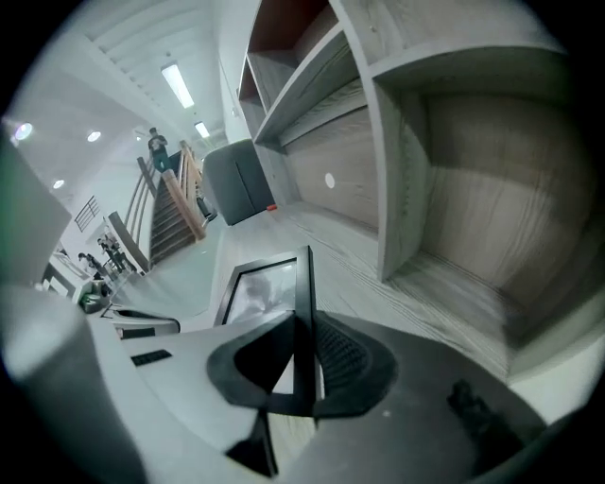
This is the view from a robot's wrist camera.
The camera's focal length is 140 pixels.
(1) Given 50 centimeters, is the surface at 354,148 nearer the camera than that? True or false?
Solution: true
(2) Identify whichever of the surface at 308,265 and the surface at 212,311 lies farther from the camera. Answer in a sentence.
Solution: The surface at 212,311, it's more distant.
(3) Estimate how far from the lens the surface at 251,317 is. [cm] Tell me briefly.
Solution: Close to 13 centimeters.
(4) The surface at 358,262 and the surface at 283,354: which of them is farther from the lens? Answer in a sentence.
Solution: My answer is the surface at 358,262.
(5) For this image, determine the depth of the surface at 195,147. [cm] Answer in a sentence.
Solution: That's 289 centimeters.
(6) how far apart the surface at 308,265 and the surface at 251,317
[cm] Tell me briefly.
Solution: Close to 8 centimeters.
